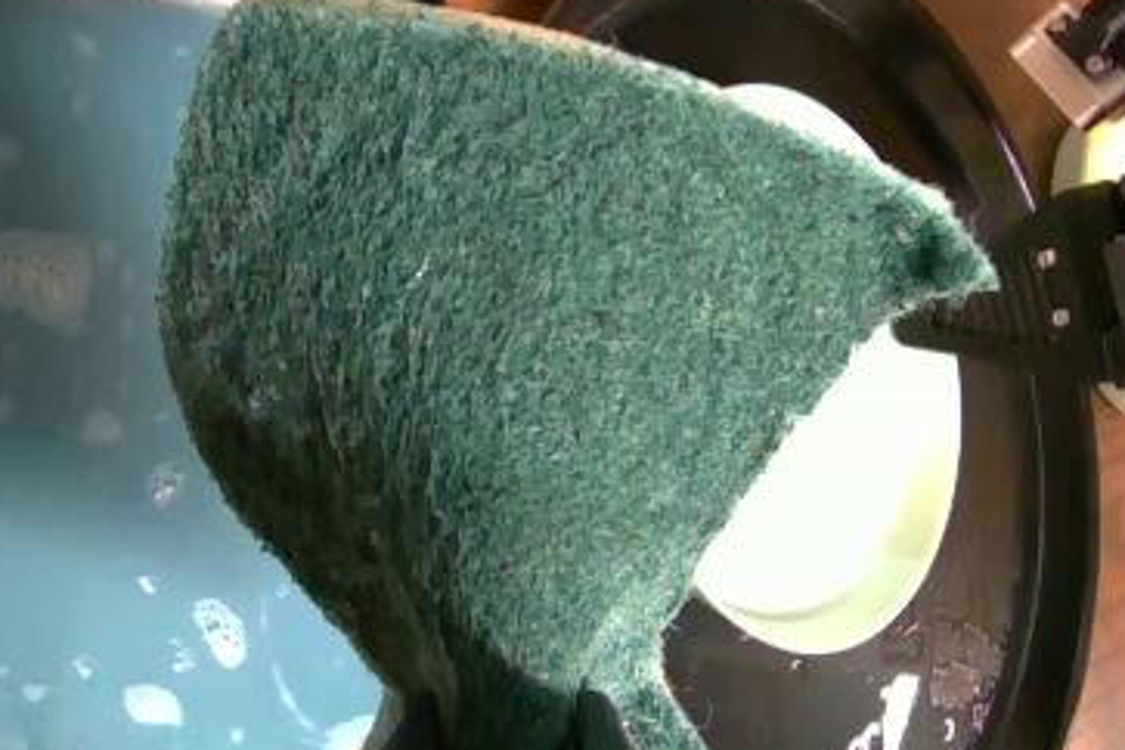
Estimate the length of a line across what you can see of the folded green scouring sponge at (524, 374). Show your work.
Real size ~ 5.8 cm
Endpoints: (408, 696), (638, 61)
Size in pixels = sqrt((638 - 408)**2 + (696 - 61)**2) = 675 px
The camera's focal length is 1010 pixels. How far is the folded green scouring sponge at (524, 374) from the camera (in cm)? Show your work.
Distance = focal length * real size / size in pixels = 1010 * 5.8 / 675 = 8.7 cm
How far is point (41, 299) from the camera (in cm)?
20.6
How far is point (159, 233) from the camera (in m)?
0.22
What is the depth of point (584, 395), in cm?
8.5
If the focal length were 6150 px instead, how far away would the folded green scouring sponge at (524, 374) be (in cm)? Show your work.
Distance = focal length * real size / size in pixels = 6150 * 5.8 / 675 = 52.8 cm
